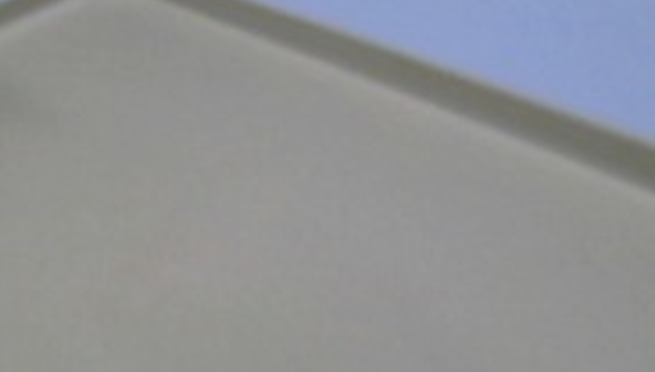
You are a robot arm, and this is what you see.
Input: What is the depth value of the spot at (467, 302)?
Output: 21 centimetres
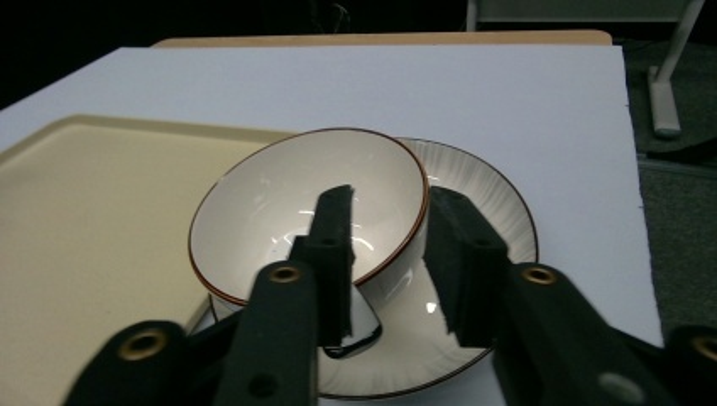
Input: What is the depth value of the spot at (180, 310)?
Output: 23 centimetres
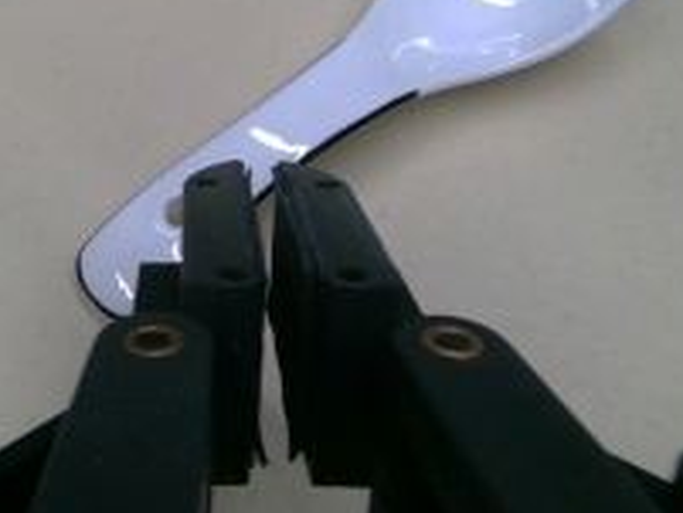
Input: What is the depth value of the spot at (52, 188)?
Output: 13 centimetres
